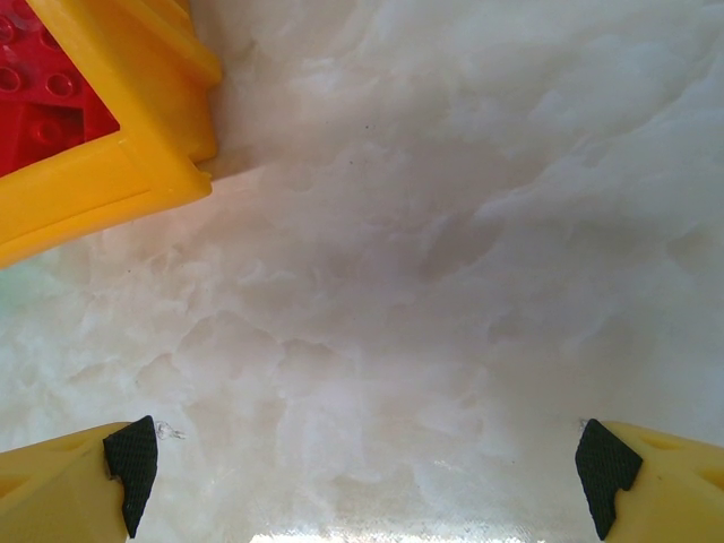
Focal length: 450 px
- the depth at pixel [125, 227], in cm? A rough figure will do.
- 19 cm.
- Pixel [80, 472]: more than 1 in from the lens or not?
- Yes.
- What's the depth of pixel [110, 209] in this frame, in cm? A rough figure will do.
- 15 cm.
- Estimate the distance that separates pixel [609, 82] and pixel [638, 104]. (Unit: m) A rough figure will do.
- 0.01 m.
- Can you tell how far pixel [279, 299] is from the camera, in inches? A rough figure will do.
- 6 in.
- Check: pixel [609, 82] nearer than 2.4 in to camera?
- No.
